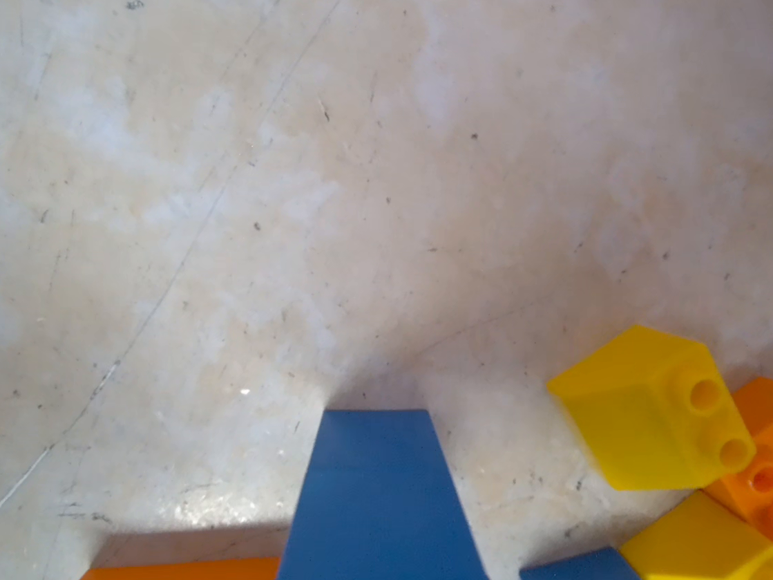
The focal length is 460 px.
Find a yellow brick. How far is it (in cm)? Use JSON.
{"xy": [648, 404], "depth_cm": 11.5}
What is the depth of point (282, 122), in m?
0.13
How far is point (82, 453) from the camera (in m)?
0.14
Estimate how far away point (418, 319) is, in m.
0.14
